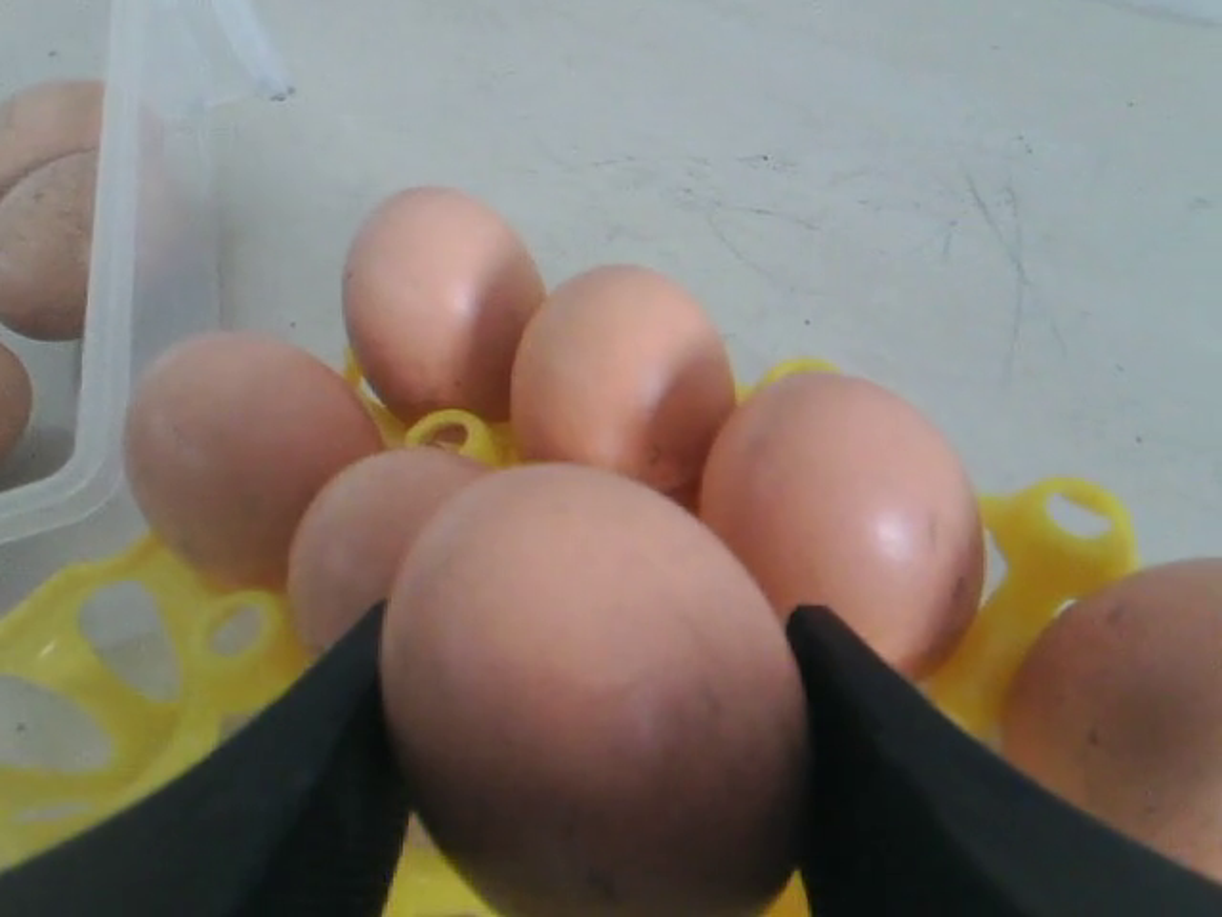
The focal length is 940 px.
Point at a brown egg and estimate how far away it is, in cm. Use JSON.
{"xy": [590, 686], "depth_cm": 8.0}
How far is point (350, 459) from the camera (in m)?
0.165
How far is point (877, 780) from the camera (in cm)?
8.3
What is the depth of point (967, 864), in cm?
6.6
